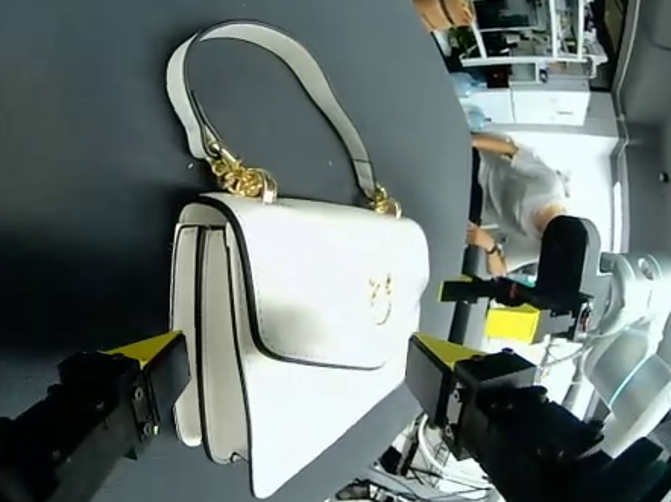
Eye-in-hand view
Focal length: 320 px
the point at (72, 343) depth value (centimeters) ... 9
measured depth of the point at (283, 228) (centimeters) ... 12
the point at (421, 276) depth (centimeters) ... 24
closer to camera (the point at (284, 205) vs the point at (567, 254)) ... point at (284, 205)
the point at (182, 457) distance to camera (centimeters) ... 14
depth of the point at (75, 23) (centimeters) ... 7
